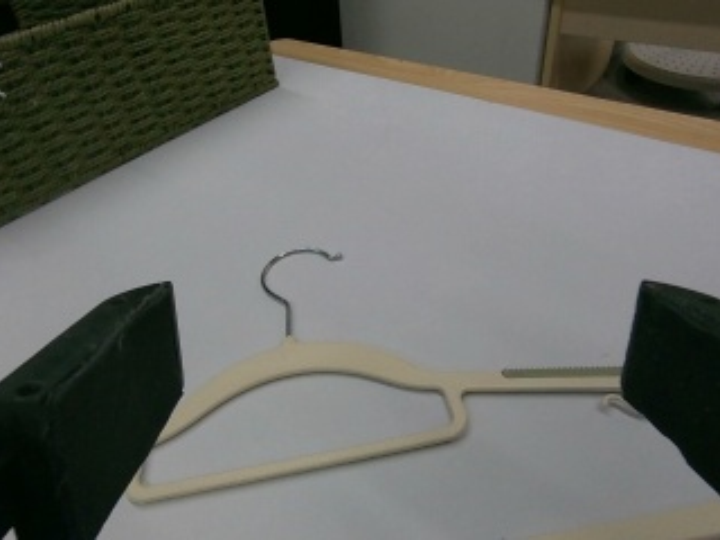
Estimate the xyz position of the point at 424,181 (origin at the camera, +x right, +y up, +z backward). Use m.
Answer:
(0.048, 0.067, -0.367)

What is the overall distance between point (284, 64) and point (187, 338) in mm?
420

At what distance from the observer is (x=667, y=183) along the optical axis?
1.095ft

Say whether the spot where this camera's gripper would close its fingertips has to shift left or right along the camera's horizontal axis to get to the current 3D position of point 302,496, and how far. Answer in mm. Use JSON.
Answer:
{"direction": "left", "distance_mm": 32}

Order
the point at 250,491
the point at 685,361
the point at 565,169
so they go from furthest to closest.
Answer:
the point at 565,169 → the point at 250,491 → the point at 685,361

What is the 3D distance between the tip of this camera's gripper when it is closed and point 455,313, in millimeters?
164

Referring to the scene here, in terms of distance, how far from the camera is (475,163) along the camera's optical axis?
0.379 m

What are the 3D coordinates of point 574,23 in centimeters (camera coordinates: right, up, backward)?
(58.3, 66.8, -132.1)

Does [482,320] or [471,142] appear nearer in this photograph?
[482,320]

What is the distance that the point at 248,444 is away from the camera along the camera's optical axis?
223mm

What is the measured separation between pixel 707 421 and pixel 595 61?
192.6 centimetres

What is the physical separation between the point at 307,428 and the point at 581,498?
11.8 centimetres

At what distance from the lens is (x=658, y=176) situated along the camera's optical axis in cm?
34.1

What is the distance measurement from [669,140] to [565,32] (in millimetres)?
1140

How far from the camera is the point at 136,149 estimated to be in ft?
1.431

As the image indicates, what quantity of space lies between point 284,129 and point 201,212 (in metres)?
0.132

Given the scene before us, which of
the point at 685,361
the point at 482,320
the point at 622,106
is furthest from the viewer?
the point at 622,106

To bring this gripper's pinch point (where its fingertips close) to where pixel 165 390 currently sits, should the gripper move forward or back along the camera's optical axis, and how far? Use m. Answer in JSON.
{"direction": "back", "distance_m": 0.030}

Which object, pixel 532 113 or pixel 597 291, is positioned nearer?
pixel 597 291

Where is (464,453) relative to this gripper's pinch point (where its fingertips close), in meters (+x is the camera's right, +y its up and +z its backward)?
(0.037, -0.072, -0.098)

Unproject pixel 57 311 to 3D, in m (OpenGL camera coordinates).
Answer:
(-0.189, -0.026, -0.303)

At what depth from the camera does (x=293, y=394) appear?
0.240m

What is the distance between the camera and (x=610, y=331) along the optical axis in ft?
0.815

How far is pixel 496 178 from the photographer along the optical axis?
360mm

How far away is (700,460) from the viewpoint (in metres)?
0.076

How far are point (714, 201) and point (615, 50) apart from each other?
180.3 cm

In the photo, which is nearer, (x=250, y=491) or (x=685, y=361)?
(x=685, y=361)
